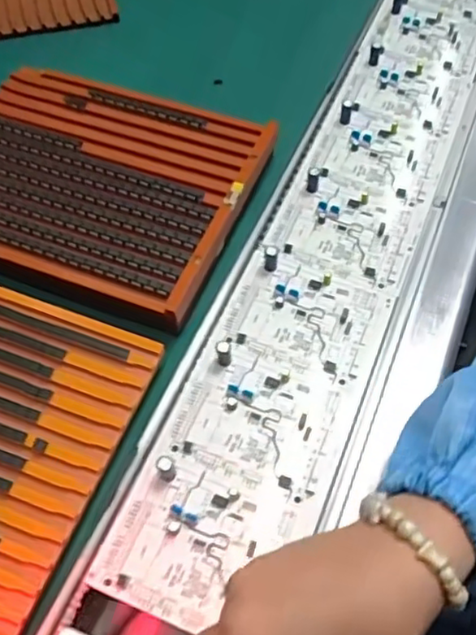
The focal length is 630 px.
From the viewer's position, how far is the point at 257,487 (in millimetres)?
397

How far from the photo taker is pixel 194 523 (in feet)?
1.270

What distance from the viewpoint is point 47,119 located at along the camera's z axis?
1.680 feet

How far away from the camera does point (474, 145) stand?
53.6 centimetres

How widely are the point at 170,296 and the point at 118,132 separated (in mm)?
165

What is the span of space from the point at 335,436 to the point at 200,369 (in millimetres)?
102

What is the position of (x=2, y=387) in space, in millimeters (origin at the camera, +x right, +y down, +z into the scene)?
(-142, 41, 393)

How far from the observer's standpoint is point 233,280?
1.548ft

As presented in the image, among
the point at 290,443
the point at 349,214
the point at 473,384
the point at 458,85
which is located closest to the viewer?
the point at 473,384

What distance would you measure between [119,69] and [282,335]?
667mm

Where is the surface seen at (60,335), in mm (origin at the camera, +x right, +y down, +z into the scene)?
(-112, 10, 409)

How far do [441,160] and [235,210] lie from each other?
0.203m

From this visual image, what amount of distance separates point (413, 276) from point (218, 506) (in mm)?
223

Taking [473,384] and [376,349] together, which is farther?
[376,349]

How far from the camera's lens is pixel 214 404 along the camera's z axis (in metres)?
0.426

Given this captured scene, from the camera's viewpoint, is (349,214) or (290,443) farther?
(349,214)

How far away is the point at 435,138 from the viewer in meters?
0.543

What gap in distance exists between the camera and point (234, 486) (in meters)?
0.397

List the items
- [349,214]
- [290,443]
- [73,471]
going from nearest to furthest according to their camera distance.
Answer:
[73,471]
[290,443]
[349,214]

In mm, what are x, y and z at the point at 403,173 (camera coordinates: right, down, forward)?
(141, -122, 522)

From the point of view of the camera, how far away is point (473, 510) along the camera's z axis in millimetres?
281

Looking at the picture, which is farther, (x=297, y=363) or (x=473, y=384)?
(x=297, y=363)

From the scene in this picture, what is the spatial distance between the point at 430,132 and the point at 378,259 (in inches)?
6.05
